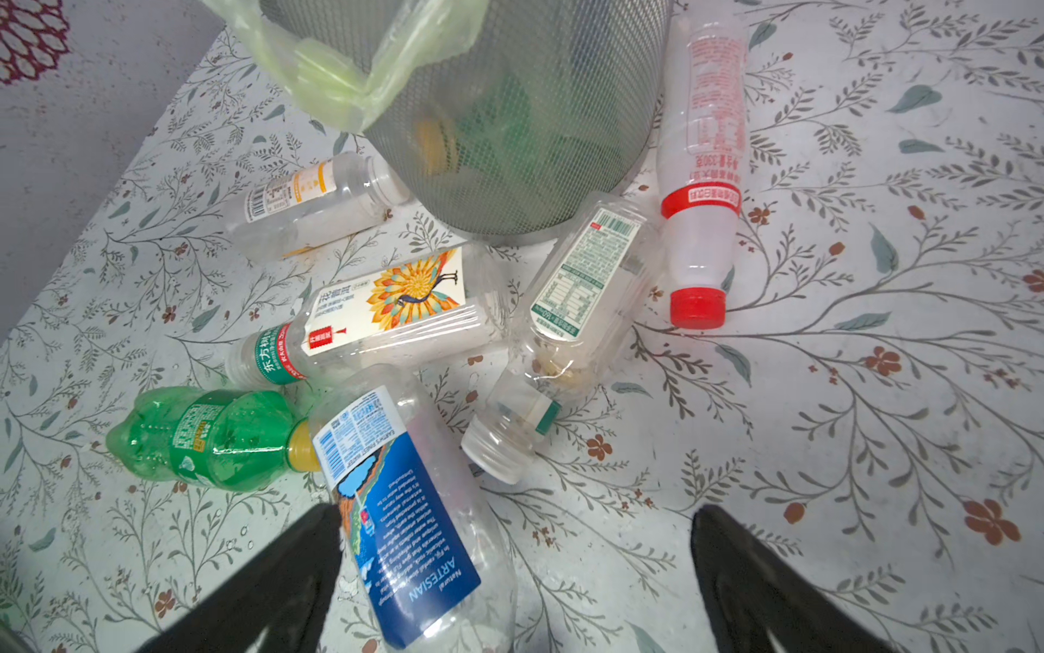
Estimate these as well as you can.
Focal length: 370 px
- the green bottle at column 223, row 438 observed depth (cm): 22.1
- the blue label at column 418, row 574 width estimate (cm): 4.7
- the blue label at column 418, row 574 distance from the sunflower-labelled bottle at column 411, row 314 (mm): 120
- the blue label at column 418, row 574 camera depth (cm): 16.1
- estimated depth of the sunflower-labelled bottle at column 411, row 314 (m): 0.211
